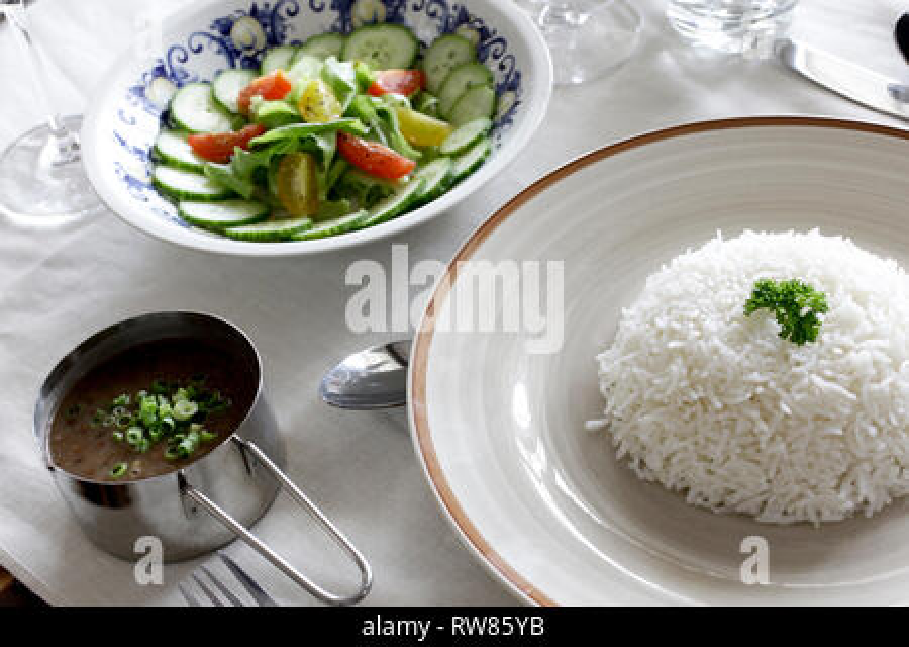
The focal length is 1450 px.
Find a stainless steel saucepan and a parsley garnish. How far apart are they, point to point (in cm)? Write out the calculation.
Stainless steel saucepan: at (196, 486), depth ≈ 51.3 cm
Parsley garnish: at (790, 308), depth ≈ 52.7 cm
Gap in the image plane ≈ 22.2 cm
Depth gap = 52.7 − 51.3 = 1.4 cm
Straight-line distance = √(gap in the image plane² + depth gap²) = √(22.2² + 1.4²) = 22.2 cm
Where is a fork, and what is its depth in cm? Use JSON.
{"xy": [223, 587], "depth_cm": 52.1}
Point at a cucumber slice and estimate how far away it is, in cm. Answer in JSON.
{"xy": [223, 213], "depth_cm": 64.2}
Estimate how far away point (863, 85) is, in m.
0.688
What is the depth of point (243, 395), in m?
0.543
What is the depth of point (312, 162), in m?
0.647
